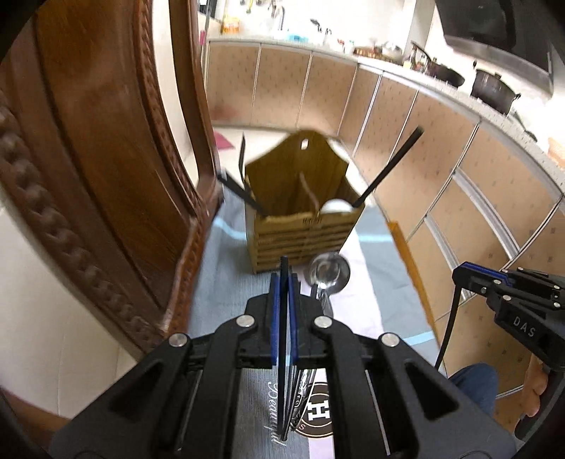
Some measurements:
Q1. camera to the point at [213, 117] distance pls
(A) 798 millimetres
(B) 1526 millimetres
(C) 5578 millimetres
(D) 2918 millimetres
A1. (B)

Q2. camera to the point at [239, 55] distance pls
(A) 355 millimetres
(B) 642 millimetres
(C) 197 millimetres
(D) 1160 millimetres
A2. (D)

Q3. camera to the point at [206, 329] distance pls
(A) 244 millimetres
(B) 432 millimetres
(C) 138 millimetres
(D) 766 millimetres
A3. (A)

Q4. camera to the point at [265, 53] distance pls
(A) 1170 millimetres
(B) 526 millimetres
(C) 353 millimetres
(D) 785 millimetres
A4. (A)

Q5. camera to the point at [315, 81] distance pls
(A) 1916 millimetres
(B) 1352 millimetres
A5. (B)

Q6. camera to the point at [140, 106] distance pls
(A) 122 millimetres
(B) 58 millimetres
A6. (A)

